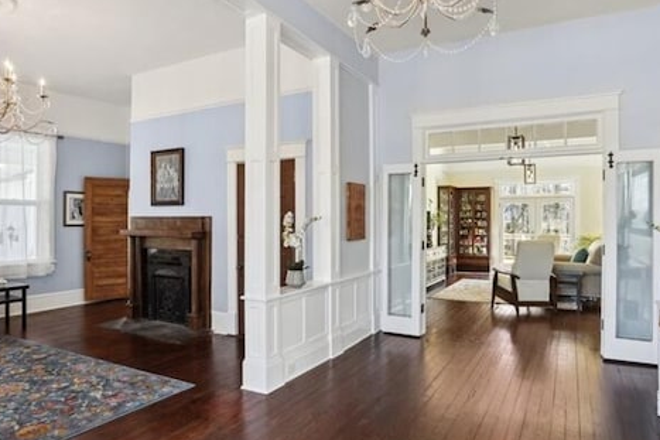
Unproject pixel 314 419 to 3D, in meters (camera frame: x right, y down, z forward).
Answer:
(-0.11, 1.35, 3.18)

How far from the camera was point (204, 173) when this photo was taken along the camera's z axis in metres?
5.84

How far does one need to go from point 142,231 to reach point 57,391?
2.88 m

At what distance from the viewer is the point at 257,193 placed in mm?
3731

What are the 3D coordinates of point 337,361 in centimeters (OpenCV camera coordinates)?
(6, 135, 451)

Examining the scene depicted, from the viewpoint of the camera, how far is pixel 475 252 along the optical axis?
41.6 feet

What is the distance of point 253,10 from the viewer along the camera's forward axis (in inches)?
146

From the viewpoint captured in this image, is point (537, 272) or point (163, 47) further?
point (537, 272)

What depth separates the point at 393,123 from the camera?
5.73 m

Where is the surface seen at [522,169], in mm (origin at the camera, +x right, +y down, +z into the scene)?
(4704, -1244, 12095)

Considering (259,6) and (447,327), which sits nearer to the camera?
(259,6)

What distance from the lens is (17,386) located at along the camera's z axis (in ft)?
11.8

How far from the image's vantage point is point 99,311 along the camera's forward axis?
677cm

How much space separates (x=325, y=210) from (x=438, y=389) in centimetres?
191

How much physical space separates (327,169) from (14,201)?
192 inches

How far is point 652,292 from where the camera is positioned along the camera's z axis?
459cm

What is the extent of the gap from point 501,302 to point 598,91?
13.3 ft

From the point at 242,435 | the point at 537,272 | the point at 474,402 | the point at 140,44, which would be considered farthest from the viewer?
the point at 537,272

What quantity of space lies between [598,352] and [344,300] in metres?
2.58

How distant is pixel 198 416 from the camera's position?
3154mm

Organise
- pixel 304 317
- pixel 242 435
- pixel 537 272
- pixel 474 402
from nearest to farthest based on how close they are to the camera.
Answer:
pixel 242 435 → pixel 474 402 → pixel 304 317 → pixel 537 272

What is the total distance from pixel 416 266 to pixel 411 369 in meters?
1.55

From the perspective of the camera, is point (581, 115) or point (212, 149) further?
point (212, 149)
